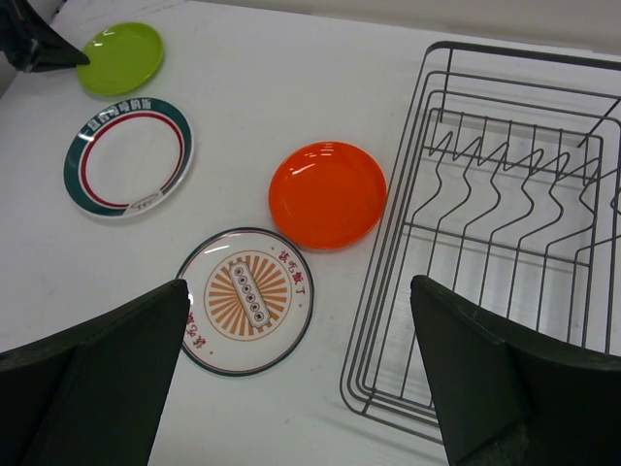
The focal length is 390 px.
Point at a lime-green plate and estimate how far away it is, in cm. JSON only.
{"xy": [126, 52], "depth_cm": 64.0}
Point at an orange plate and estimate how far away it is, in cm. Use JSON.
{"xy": [328, 188], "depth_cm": 50.3}
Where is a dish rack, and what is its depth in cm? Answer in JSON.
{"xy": [503, 211], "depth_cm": 46.8}
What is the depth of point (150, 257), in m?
0.51
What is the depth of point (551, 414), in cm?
6.1
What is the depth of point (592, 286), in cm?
42.5
